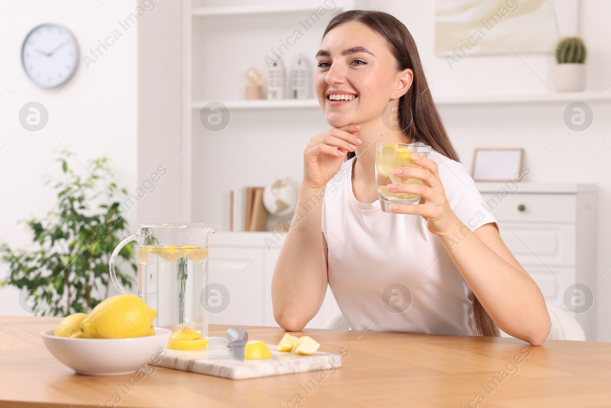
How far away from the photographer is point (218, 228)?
405 cm

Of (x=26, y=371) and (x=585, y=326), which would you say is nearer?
(x=26, y=371)

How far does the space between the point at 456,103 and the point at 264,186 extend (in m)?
1.23

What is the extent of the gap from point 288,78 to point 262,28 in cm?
38

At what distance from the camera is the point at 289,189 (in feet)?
12.4

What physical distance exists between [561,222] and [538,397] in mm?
2487

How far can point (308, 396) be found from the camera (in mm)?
842

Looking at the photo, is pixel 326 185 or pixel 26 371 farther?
pixel 326 185

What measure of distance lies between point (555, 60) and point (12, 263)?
296 cm

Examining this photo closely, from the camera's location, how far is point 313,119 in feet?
13.2

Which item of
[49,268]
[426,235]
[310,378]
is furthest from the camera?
[49,268]

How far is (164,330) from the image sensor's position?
101cm

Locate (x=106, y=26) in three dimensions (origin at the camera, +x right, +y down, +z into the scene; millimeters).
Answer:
(-1040, -926, 3571)

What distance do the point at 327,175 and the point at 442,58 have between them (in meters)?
2.46

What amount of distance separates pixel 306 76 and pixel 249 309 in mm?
1330

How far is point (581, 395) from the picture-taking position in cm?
87

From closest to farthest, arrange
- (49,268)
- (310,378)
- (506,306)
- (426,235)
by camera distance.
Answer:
(310,378) < (506,306) < (426,235) < (49,268)

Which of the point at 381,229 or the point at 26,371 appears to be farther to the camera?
the point at 381,229

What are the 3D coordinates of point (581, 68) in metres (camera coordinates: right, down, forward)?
(1.37, -0.68, 3.40)

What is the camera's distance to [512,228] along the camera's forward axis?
322 centimetres

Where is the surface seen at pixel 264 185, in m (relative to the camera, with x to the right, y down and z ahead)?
(-0.24, -0.11, 4.10)

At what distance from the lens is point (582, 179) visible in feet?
11.8

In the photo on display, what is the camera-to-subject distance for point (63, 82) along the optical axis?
11.9 feet
